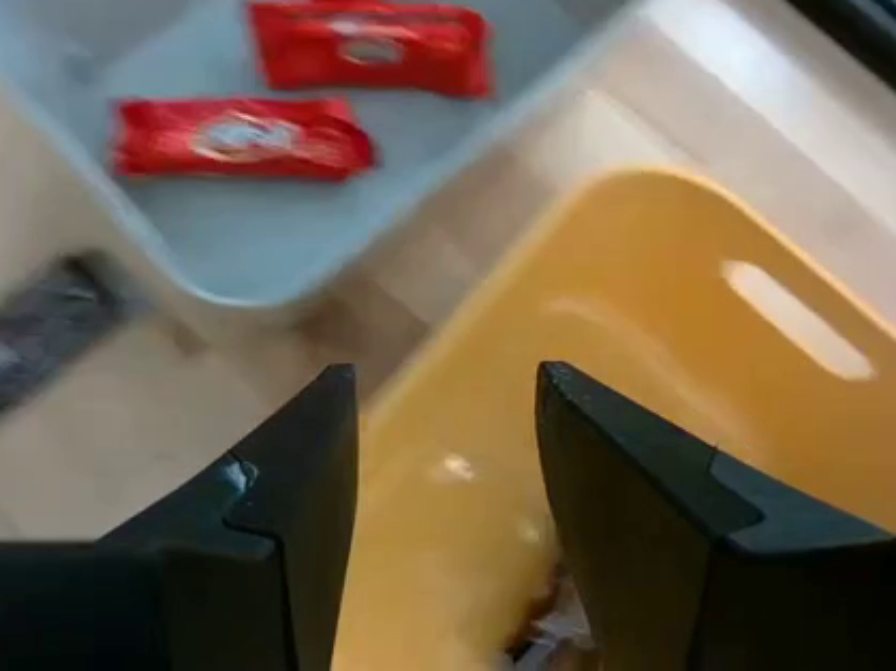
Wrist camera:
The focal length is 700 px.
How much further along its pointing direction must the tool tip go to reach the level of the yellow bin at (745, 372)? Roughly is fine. 10 cm.
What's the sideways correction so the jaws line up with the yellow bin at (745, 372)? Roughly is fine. 10 cm to the right.
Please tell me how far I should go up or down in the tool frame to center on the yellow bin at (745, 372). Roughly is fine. 5 cm down.
